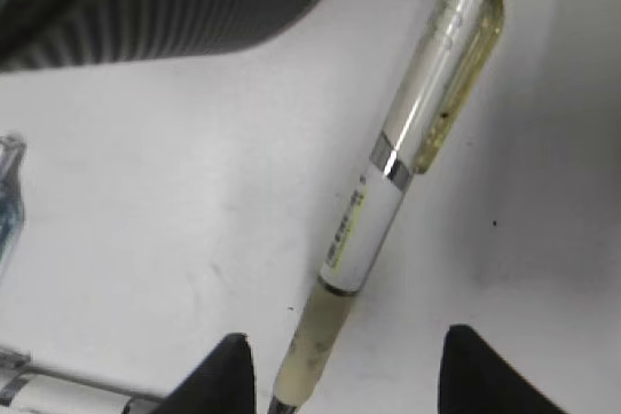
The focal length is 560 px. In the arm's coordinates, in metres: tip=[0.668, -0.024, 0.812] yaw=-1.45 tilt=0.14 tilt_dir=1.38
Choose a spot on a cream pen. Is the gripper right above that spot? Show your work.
Cream pen: at (385, 218)
Spot straight below the gripper: (362, 300)
Offset right in the picture ≈ 0.006 m
Offset up in the picture ≈ 0.023 m
Picture right, in the arm's axes = (cos(yaw), sin(yaw)) = (cos(-1.45), sin(-1.45)) = (0.121, -0.993)
Picture up, in the arm's axes = (-sin(yaw), cos(yaw)) = (0.993, 0.121)
Move = offset right · picture right + offset up · picture up = 0.006 · (0.121, -0.993) + 0.023 · (0.993, 0.121) = (0.024, -0.003) m
Target = tip + move = (0.668, -0.024) + (0.024, -0.003) = (0.692, -0.027) m
Length of the move = √(0.024² + (-0.003)²) = 0.024 m
Lined up (within 0.02 m)? 0.024 ≥ 0.02, so no
